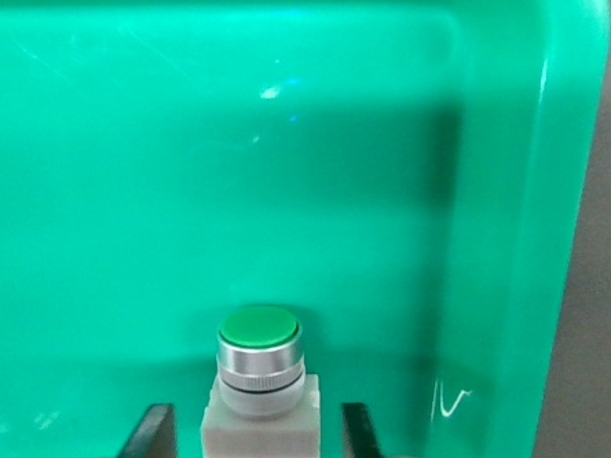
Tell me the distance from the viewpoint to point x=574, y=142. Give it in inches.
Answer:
5.1 inches
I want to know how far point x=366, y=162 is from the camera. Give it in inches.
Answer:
6.3 inches
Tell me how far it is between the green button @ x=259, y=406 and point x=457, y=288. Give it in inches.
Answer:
2.8 inches
